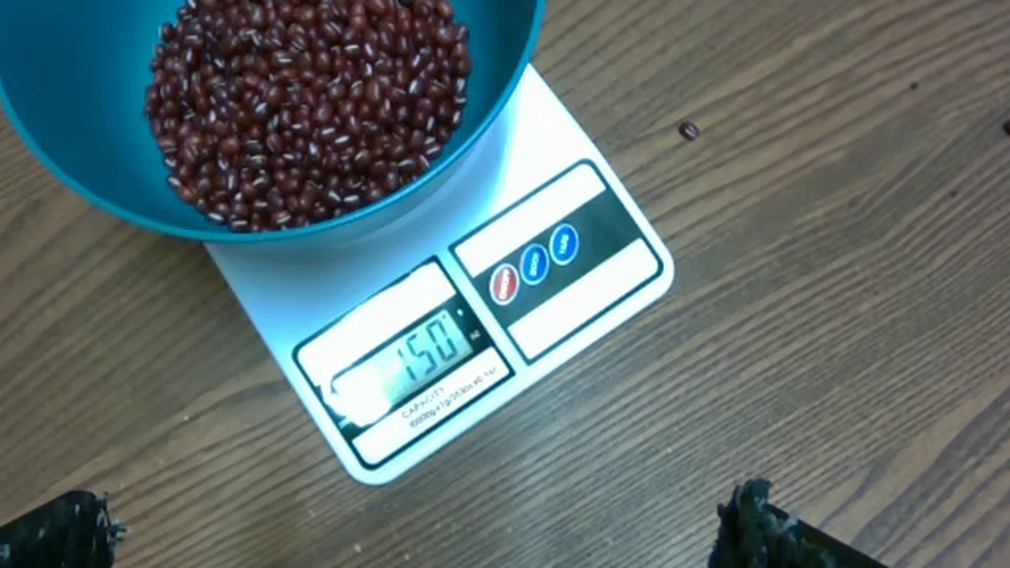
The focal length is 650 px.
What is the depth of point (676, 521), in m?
0.250
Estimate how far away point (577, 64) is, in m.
0.291
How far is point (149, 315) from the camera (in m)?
0.274
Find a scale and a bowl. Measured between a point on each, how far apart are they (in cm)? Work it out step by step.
Scale: pixel (418, 319), depth ≈ 25.0 cm
Bowl: pixel (80, 0), depth ≈ 21.7 cm
Difference across the image ≈ 15.9 cm
Depth difference = 25.0 - 21.7 = 3.3 cm
Total distance = √(difference across the image² + depth difference²) = √(15.9² + 3.3²) = 16.2 cm
